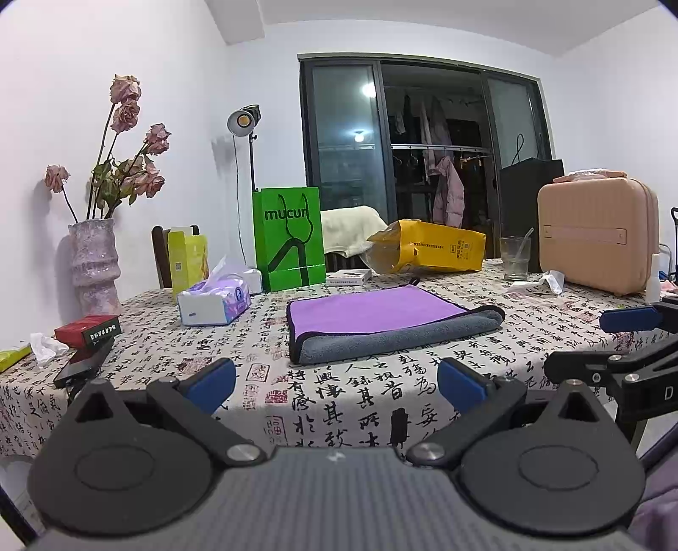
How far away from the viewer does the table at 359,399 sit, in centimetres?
27.9cm.
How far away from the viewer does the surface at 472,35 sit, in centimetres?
208.0cm.
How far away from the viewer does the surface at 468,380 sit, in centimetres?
11.0cm.
